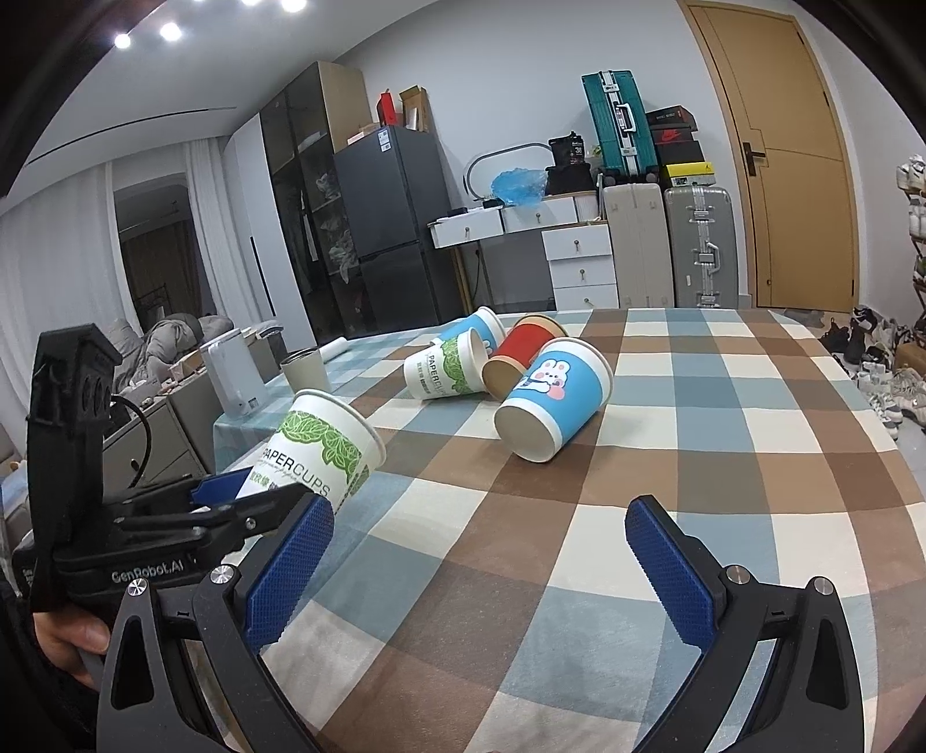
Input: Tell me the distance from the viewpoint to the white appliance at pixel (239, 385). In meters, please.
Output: 0.832 m, roughly.
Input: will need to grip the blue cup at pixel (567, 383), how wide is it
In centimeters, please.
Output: Close to 6.0 cm.
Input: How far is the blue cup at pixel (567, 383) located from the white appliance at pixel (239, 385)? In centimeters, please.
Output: Best guess: 93.0 cm.
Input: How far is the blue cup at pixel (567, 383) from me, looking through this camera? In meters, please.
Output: Depth: 0.267 m.
